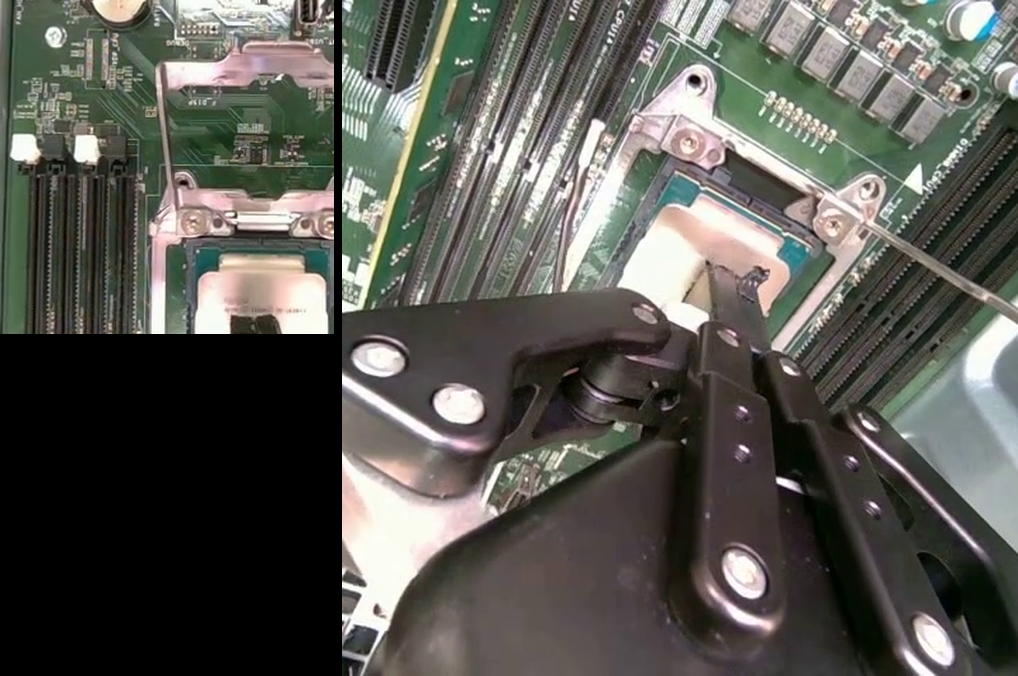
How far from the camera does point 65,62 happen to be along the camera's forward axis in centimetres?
18.4

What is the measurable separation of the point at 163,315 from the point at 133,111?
7.2 centimetres

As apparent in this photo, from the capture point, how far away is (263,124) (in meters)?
0.174

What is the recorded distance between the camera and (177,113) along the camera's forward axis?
179 mm

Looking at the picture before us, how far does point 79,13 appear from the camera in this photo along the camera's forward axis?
0.183m

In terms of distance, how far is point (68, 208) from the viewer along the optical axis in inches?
7.14

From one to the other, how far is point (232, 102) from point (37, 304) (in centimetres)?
9.7

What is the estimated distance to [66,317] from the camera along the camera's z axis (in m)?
0.183

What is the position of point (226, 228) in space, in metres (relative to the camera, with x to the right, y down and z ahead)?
(0.020, 0.021, 0.172)

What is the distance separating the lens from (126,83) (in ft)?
0.594

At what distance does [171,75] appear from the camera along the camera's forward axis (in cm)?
13.0

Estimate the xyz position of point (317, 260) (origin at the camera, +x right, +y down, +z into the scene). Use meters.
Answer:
(0.051, 0.031, 0.167)

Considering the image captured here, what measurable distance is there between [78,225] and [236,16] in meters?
0.092

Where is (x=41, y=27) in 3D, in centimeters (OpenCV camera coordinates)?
(-4.5, -5.1, 18.5)

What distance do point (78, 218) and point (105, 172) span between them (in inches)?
0.75

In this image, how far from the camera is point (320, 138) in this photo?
0.172 meters

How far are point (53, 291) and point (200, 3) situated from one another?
4.46 inches

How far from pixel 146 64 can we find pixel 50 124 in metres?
0.040
